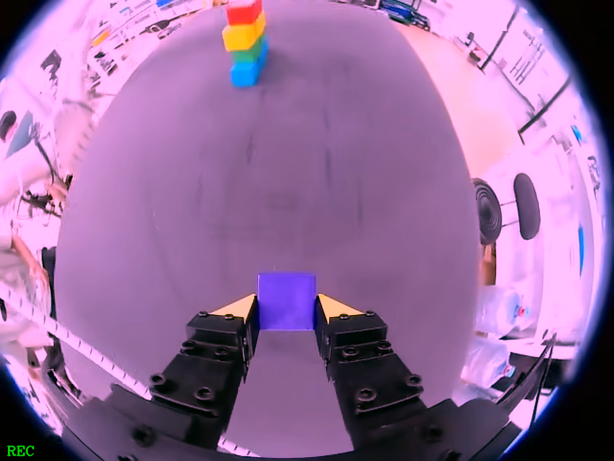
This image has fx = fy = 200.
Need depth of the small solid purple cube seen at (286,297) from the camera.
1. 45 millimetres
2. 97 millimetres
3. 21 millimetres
2
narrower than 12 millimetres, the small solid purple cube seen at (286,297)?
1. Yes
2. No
2
